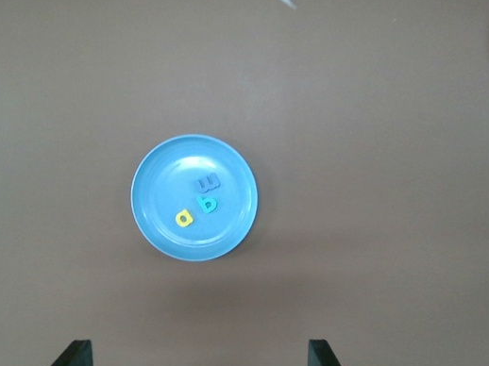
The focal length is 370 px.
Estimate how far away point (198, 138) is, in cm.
55.2
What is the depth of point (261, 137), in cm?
57.5
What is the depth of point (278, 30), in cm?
55.1
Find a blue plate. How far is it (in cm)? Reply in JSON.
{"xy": [193, 186], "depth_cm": 58.3}
